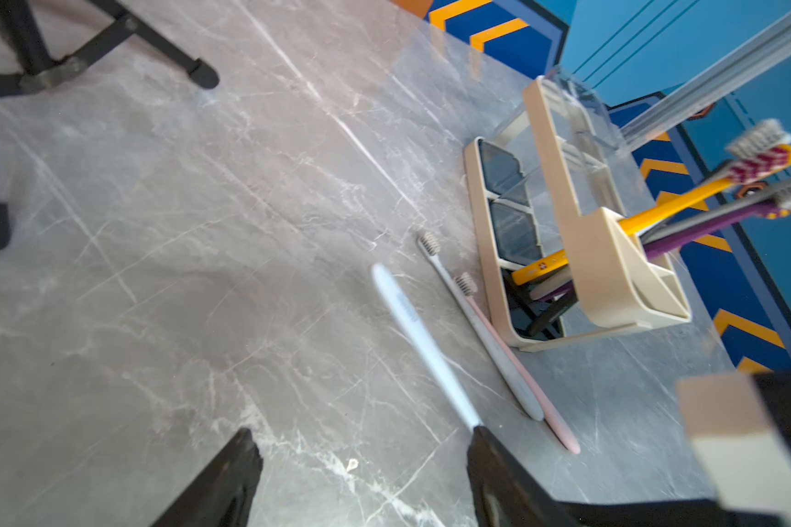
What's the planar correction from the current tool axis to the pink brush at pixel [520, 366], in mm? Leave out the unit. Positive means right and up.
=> (142, -113)
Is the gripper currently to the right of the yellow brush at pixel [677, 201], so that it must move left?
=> no
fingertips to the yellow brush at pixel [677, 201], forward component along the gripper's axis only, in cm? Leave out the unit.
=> 14.3
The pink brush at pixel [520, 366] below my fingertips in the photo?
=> no
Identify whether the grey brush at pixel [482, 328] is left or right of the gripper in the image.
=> right
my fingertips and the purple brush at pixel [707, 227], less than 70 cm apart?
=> yes
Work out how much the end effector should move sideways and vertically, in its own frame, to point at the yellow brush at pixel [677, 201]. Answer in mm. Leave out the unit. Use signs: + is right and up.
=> (211, 32)
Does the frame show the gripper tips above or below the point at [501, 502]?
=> above
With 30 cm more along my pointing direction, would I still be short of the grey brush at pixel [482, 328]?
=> no
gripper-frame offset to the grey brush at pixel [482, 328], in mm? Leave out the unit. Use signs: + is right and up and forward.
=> (105, -82, 163)
